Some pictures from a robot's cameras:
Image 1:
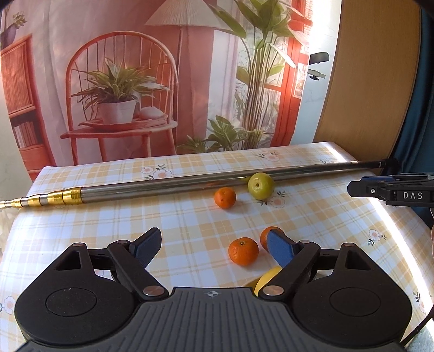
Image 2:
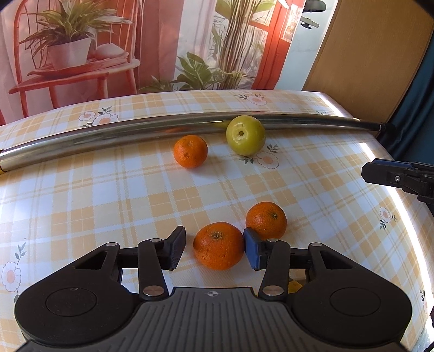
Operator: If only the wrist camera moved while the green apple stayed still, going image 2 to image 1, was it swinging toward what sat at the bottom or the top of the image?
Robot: the top
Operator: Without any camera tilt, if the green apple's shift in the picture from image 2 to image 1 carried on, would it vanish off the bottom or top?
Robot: bottom
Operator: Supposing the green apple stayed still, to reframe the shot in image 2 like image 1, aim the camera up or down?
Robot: up
